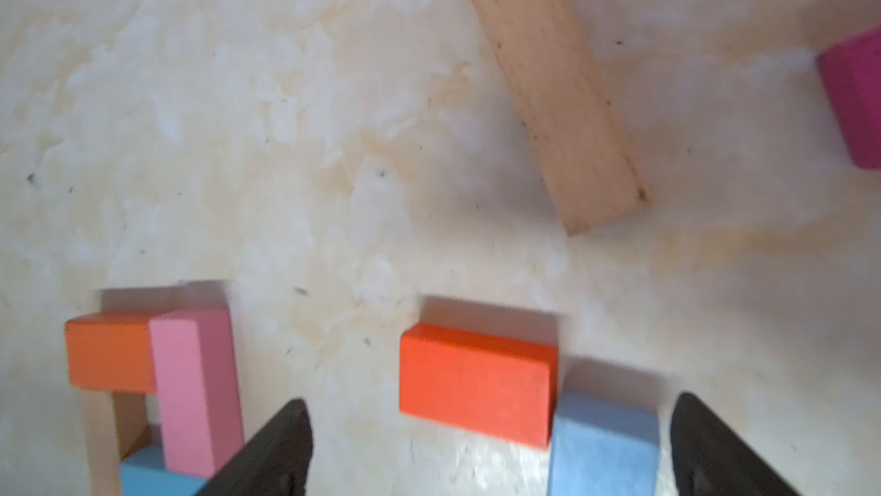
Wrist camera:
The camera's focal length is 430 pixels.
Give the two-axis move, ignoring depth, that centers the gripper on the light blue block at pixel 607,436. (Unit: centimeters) 3.3 cm right, 2.0 cm down
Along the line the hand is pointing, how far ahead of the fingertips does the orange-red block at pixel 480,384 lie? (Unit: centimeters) 2.8 cm
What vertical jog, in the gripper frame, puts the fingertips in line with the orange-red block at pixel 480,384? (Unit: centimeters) 2.0 cm down
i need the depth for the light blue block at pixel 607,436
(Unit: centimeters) 11.6 cm
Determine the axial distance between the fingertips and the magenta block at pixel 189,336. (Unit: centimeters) 6.3 cm
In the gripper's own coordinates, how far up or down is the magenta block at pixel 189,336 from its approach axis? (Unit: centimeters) 3.8 cm down
